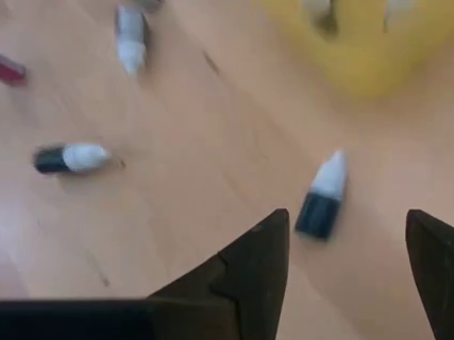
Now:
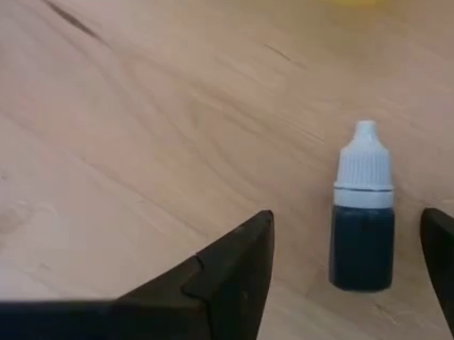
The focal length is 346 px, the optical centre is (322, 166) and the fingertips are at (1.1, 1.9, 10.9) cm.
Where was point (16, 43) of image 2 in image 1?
[181, 68]
